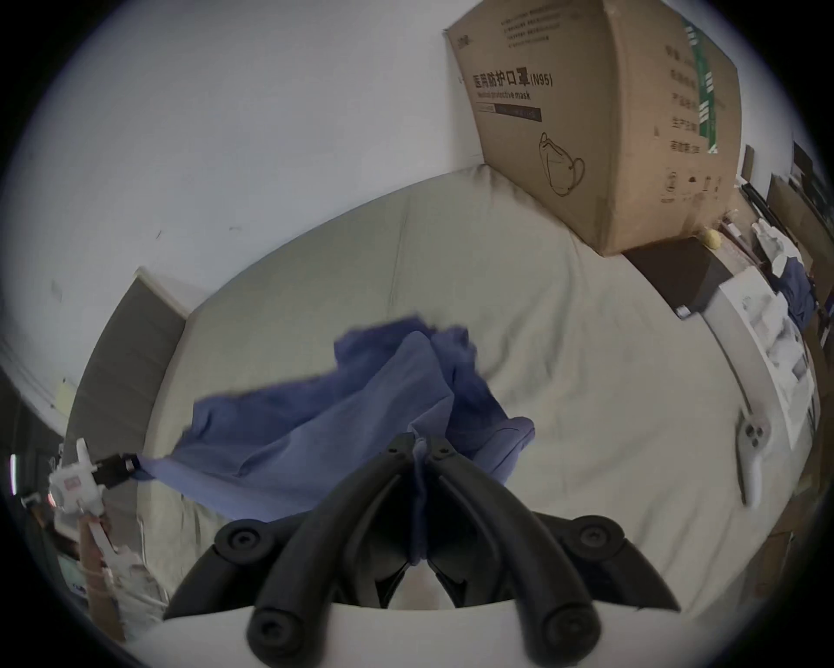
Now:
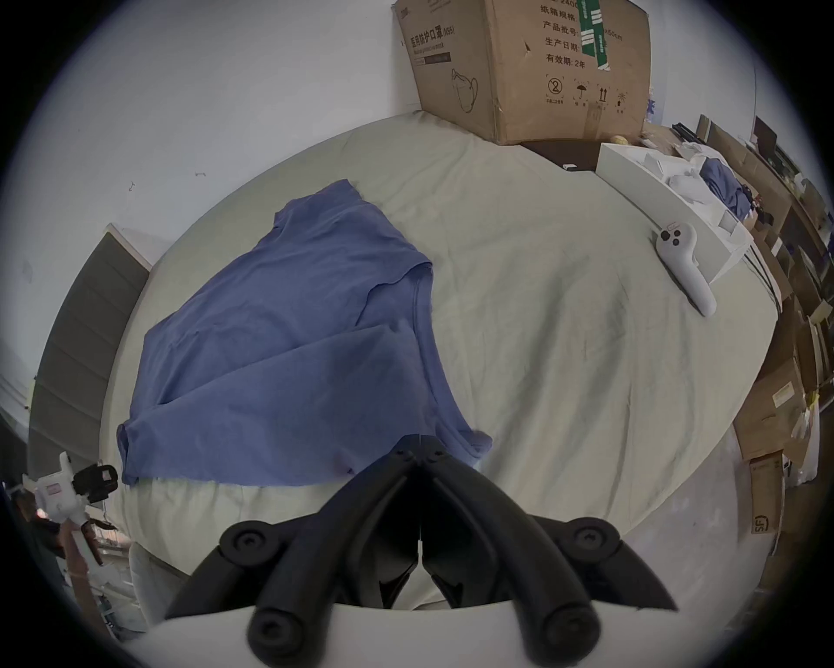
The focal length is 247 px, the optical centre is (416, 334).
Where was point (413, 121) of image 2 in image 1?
[482, 187]
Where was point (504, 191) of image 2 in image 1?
[625, 374]
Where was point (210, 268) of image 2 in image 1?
[259, 390]
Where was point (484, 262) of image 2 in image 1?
[597, 504]
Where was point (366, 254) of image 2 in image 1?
hidden
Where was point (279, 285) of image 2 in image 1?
hidden
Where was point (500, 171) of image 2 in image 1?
[617, 325]
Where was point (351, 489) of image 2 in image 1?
on the gripper
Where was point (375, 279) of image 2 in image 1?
hidden
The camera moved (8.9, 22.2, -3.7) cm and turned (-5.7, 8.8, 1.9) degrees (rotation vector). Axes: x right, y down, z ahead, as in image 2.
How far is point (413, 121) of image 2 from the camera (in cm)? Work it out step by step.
In image 1: (482, 187)
Lens distortion: too large to triangulate
Depth ≈ 60.2 cm
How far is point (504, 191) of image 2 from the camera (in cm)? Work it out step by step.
In image 1: (625, 374)
Lens distortion: too large to triangulate
Depth ≈ 30.4 cm
